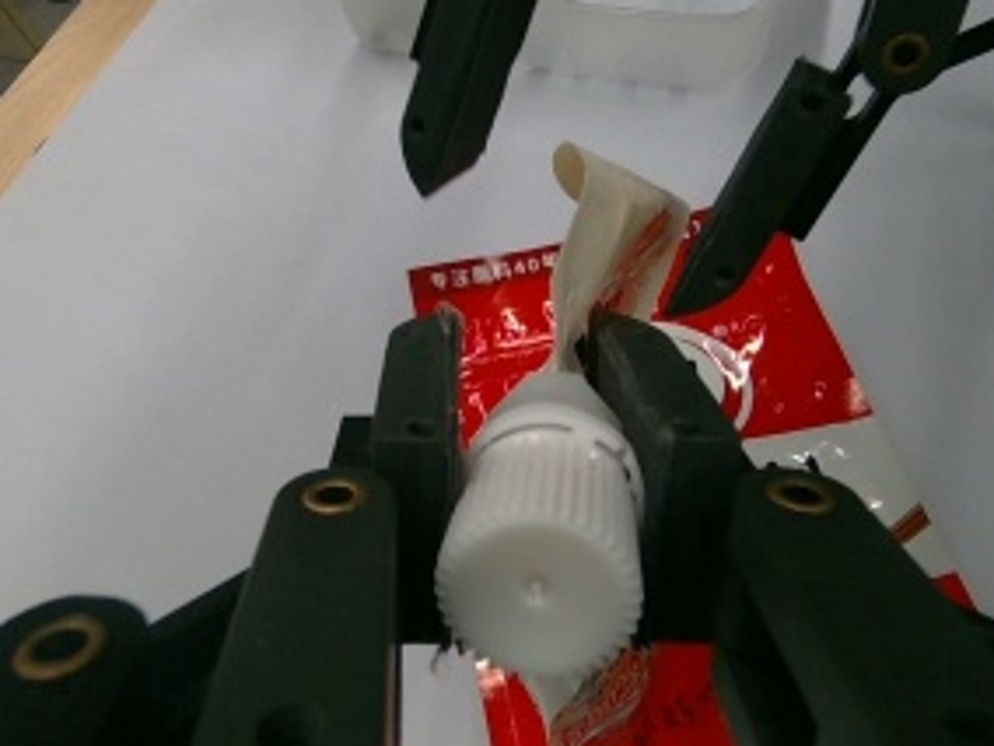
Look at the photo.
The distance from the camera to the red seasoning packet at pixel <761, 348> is 0.290 m.
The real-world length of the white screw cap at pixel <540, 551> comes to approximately 0.034 m.
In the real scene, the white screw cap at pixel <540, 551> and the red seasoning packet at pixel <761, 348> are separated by 0.245 m, point to point.
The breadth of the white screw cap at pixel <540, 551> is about 0.018 m.
